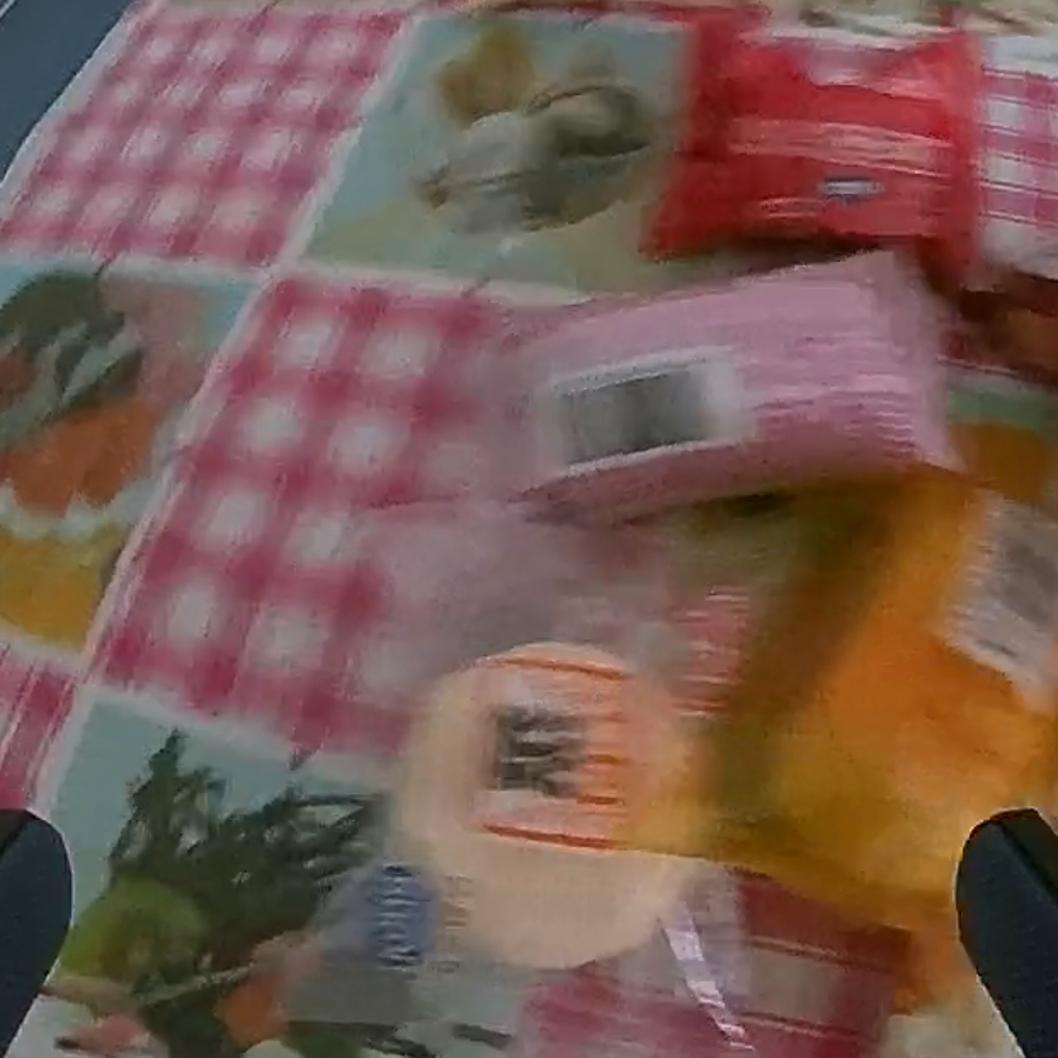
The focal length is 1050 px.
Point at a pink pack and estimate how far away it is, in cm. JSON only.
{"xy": [720, 398], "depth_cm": 20.5}
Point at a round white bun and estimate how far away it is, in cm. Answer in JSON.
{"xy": [541, 798], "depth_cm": 16.5}
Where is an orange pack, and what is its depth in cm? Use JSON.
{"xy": [905, 711], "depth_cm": 14.8}
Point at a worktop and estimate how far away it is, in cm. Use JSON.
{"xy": [242, 541], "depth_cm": 24.7}
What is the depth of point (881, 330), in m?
0.21
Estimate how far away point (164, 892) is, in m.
0.21
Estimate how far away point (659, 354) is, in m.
0.21
